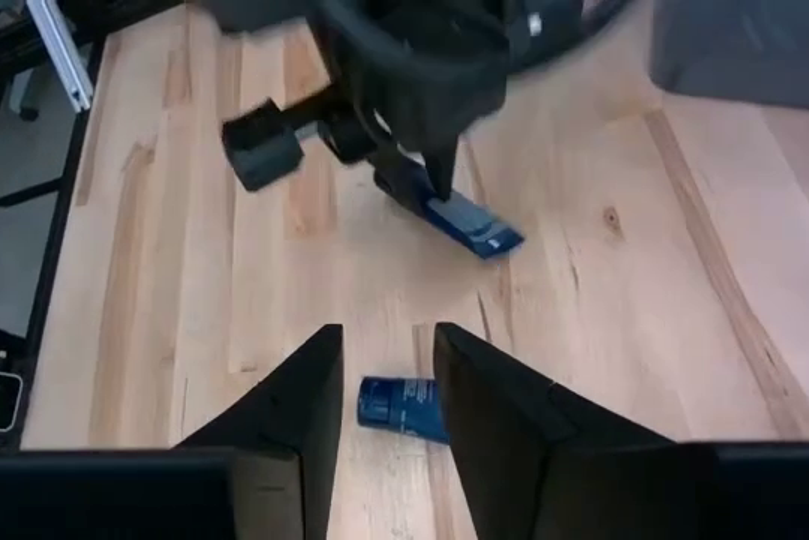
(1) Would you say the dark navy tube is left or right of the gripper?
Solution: To center on the dark navy tube, the arm must translate right.
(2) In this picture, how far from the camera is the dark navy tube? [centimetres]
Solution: Along the camera's viewing axis, the dark navy tube is 26.2 centimetres out.
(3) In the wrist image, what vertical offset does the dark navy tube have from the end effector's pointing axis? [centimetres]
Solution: In the gripper's frame, the dark navy tube sits relative to its pointing line, up or down, at 10.5 centimetres down.
